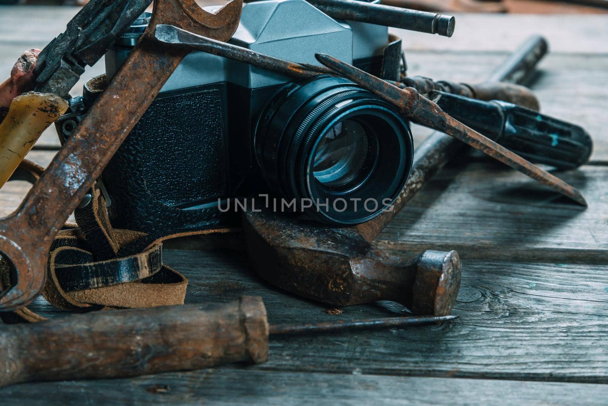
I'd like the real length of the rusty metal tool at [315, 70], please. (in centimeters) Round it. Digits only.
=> 18
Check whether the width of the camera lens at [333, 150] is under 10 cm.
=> Yes.
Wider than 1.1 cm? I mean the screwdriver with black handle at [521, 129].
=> Yes.
